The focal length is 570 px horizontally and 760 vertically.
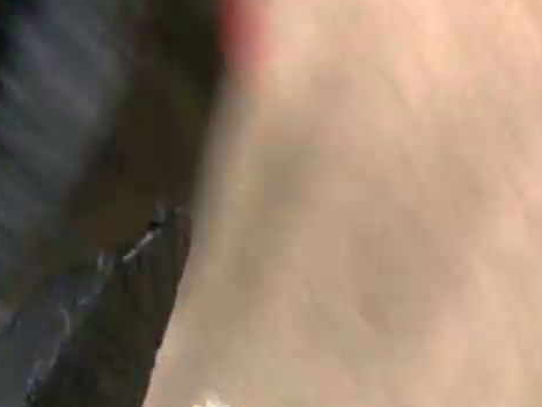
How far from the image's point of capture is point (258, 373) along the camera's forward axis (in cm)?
44.2

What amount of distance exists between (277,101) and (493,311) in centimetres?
25.0

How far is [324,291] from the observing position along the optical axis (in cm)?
44.2

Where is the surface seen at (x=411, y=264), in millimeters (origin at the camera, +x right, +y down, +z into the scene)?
(107, 35, 416)

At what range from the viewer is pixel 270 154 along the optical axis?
1.684ft

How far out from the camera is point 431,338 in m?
0.390

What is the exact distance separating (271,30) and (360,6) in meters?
0.092

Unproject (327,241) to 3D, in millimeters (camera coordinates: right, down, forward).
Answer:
(47, 24, 456)

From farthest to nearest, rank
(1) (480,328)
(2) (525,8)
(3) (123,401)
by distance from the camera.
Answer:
1. (2) (525,8)
2. (1) (480,328)
3. (3) (123,401)

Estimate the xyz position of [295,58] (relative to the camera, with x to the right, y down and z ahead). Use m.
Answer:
(0.026, -0.102, 0.539)

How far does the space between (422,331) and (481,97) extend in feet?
0.506

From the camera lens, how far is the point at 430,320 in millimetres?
394

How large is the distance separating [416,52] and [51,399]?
44.8cm

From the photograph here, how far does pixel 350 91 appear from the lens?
0.500m

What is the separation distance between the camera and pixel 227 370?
0.455 m

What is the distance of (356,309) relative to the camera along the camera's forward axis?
0.425m

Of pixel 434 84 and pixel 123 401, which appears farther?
pixel 434 84

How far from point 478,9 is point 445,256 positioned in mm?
177

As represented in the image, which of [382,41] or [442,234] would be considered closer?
[442,234]

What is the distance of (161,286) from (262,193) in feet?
1.256

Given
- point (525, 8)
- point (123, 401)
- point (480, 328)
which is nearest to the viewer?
point (123, 401)

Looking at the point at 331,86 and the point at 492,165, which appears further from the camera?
the point at 331,86

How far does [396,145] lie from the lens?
1.504ft
